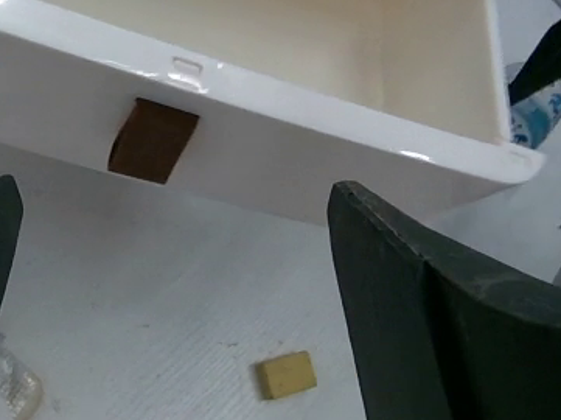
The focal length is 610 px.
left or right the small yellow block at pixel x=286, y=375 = right
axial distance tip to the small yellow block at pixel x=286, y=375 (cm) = 3.5
